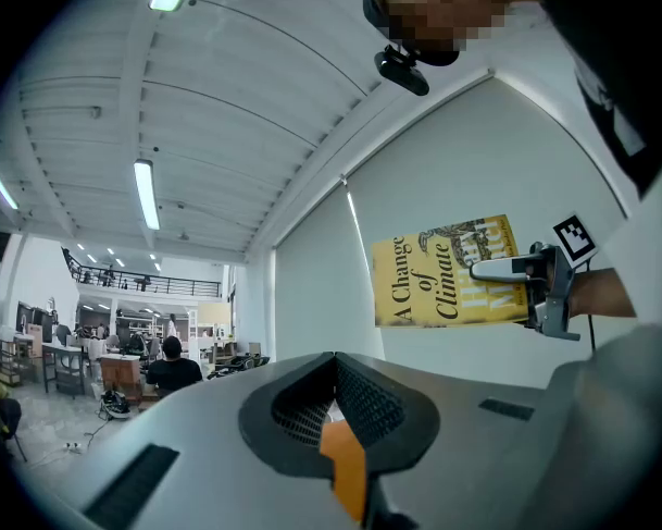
Query: What's the camera depth reading for the white wall seen at (309, 285)?
A: 182 centimeters B: 85 centimeters C: 389 centimeters D: 831 centimeters
Result: A
Query: Need depth of the point at (194, 366) from the camera.
A: 112 centimeters B: 170 centimeters
Result: A
Query: Say the depth of the point at (271, 329).
A: 368 centimeters B: 221 centimeters
Result: B
Query: Tell me if the point at (350, 220) is farther away than the point at (439, 138).
A: No B: Yes
Result: B
Query: camera-to-point at (189, 292) minus camera-to-point at (309, 345)?
A: 200 centimeters B: 718 centimeters C: 379 centimeters D: 105 centimeters
Result: A
Query: the depth at the point at (347, 308)?
A: 35 centimeters B: 138 centimeters C: 276 centimeters D: 69 centimeters
Result: B
Query: how far apart the point at (439, 138) and the white wall seen at (309, 285)
A: 834 centimeters B: 179 centimeters C: 387 centimeters D: 83 centimeters
Result: B
